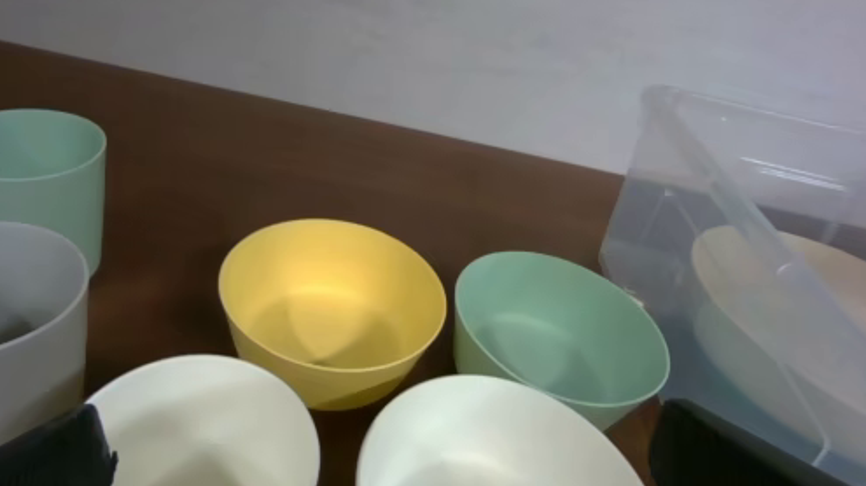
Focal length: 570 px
Give the lateral move that would center the gripper on the white bowl at (x=492, y=469). Use centimeters.

right: 5.1 cm

image from the wrist: is it up or down to get on the white bowl at (x=492, y=469)

down

Compute the lateral displacement of the yellow bowl at (x=333, y=292) from the center of the fingertips. Use centimeters.

left: 3.4 cm

